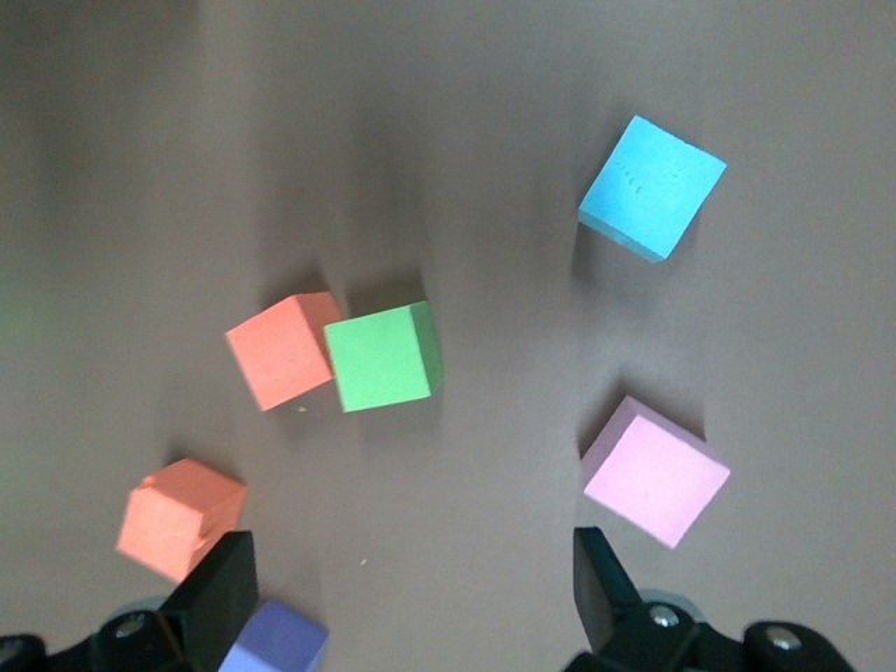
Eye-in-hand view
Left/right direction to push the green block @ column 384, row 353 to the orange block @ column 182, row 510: left.
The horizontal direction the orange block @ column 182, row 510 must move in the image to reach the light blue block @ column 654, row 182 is right.
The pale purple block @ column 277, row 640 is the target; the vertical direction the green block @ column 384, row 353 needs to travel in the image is down.
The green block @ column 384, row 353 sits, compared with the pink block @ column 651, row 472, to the left in the photo.
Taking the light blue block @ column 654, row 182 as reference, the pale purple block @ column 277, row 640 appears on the left side in the photo.
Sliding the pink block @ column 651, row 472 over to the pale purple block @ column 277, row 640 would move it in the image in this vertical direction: down.
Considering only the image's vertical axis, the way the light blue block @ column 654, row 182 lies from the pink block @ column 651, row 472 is up.
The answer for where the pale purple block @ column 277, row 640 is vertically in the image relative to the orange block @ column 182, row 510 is down.
